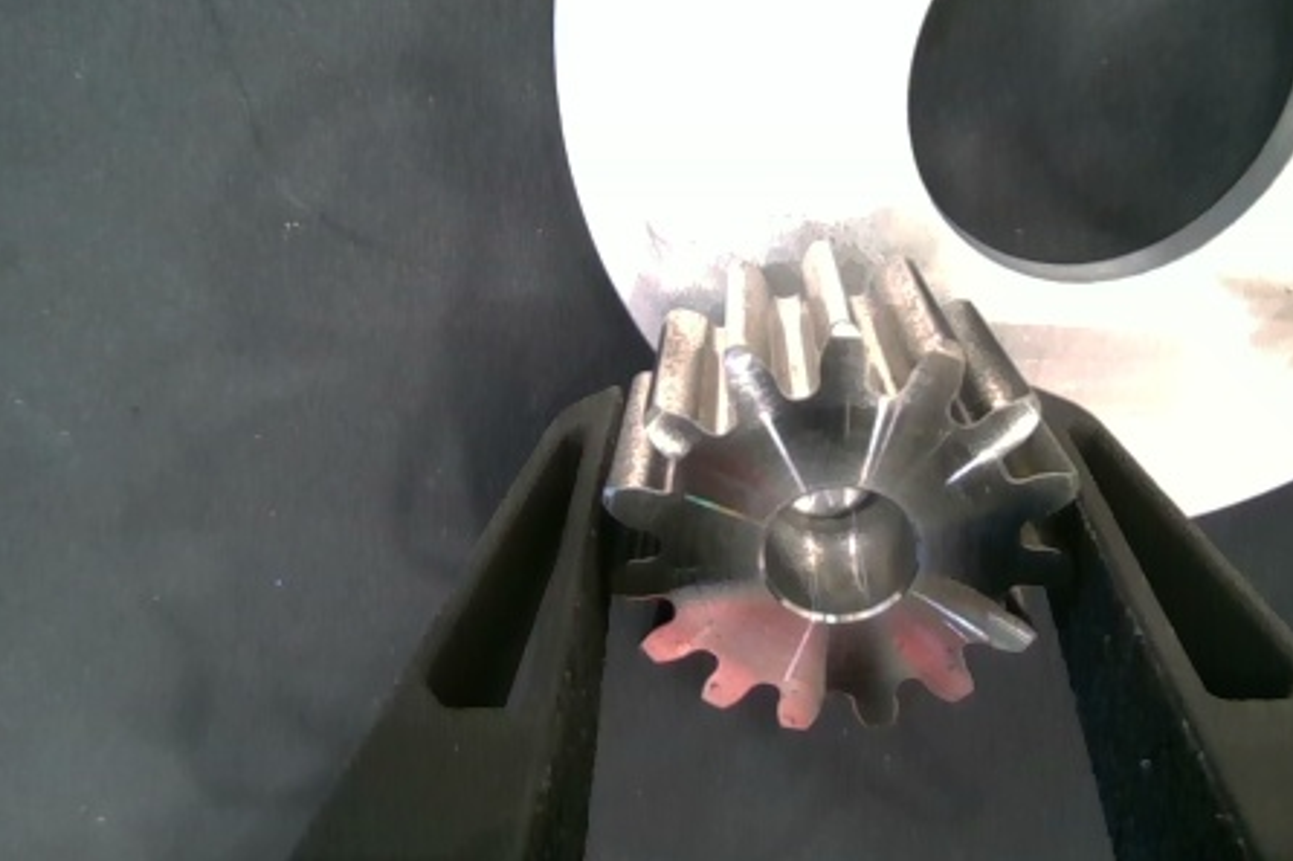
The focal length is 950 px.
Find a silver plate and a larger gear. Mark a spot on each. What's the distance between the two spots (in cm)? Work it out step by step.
Silver plate: at (734, 42), depth: about 11.6 cm
Larger gear: at (845, 471), depth: about 9.4 cm
Gap across the image: about 5.4 cm
Depth gap = 11.6 - 9.4 = 2.2 cm
Total distance = sqrt(gap across the image^2 + depth gap^2) = sqrt(5.4^2 + 2.2^2) = 5.8 cm
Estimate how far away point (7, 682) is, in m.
0.192
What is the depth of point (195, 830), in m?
0.215
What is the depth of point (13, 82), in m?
0.128
